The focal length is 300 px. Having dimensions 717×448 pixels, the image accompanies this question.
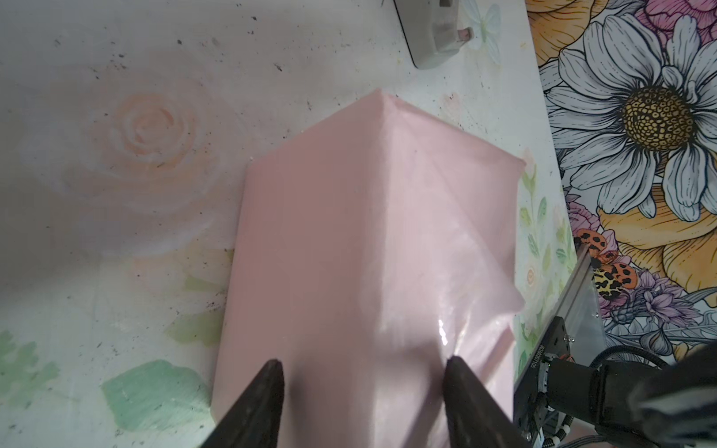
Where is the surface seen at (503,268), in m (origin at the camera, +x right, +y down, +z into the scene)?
(0.054, 0.015, 0.111)

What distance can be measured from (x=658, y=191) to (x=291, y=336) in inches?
26.61

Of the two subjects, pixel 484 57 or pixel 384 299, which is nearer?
pixel 384 299

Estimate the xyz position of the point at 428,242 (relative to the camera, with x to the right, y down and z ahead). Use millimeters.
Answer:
(21, 5, 90)

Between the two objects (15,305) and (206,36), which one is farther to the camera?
(206,36)

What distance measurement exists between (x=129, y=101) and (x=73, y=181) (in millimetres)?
44

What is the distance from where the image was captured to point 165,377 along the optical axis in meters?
0.16

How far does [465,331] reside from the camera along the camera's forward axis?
0.317 feet

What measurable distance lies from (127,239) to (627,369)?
0.48 m

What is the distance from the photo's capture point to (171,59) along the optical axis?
0.535ft

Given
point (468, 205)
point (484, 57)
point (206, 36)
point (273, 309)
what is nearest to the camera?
point (468, 205)

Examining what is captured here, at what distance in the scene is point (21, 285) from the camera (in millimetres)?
130

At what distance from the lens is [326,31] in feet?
0.74

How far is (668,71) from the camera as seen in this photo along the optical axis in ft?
1.42

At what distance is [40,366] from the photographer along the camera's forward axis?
0.13m

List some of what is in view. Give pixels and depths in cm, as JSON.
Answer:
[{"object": "tape dispenser", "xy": [433, 21], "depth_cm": 26.2}]

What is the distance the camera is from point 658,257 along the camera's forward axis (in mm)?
538

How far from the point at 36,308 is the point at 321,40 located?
0.22 m
